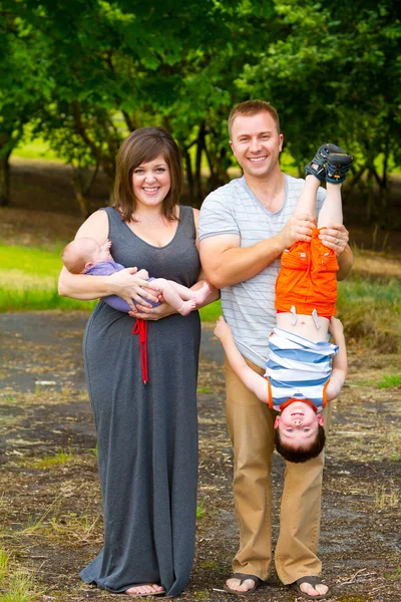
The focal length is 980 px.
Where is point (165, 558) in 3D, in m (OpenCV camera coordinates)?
(-0.15, 1.11, 4.21)

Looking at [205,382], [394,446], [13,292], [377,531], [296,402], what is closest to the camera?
[296,402]

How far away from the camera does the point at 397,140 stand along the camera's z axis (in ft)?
59.5

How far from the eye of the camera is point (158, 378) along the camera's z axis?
421 centimetres

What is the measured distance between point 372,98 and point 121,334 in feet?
45.2

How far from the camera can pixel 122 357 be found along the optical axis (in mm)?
4230

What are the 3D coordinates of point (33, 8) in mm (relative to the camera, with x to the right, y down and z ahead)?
(-1830, -3204, 10734)

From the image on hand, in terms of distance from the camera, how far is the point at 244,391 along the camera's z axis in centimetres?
425

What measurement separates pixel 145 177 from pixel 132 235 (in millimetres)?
258

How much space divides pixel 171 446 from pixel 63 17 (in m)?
7.77

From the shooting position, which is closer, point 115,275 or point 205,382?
point 115,275

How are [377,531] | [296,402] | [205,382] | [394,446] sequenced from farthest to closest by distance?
[205,382] > [394,446] > [377,531] > [296,402]

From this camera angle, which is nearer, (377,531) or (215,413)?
(377,531)

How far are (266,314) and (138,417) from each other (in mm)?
707

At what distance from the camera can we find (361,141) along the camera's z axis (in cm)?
2319

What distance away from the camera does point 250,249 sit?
407cm

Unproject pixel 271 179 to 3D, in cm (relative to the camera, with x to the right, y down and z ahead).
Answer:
(30, -52, 420)

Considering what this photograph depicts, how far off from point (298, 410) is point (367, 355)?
7.25 m

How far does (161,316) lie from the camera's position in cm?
420

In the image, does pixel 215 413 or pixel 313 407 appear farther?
pixel 215 413

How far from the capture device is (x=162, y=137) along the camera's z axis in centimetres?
423

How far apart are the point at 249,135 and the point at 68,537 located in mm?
2424

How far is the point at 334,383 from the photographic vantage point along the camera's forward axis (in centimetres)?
411
